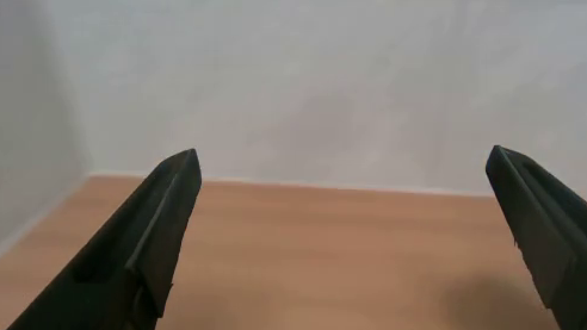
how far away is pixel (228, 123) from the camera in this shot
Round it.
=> 83 centimeters
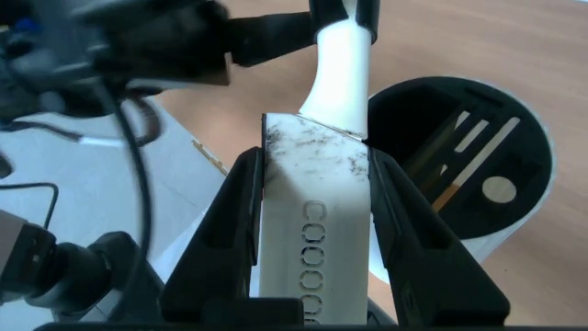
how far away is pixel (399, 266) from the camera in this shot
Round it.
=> 9 centimeters
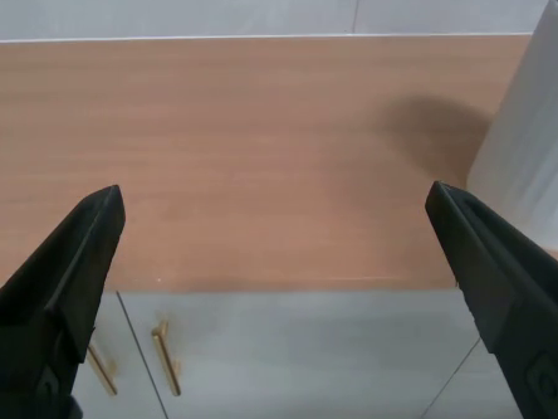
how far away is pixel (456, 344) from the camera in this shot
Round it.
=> 51 centimeters
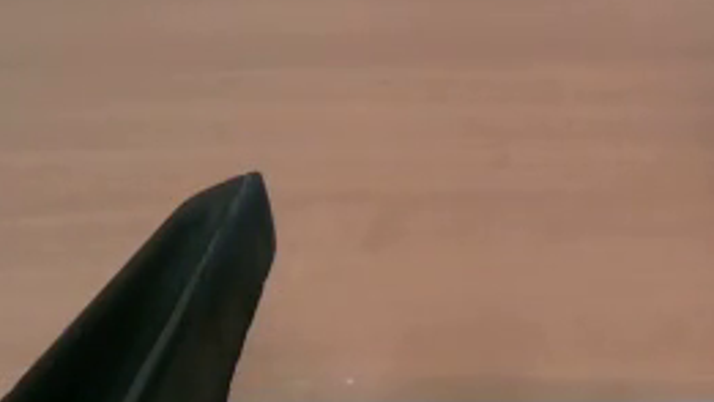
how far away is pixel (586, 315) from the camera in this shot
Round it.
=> 39 centimeters
